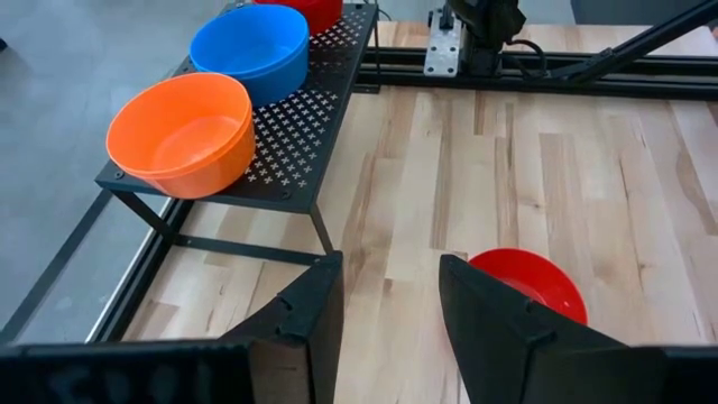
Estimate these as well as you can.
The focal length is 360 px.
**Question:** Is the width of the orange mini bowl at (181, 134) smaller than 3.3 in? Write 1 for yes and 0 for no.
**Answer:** 0

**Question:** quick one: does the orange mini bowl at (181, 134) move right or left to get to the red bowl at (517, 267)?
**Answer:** right

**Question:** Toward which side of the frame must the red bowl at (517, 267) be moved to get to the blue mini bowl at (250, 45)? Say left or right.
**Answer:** left

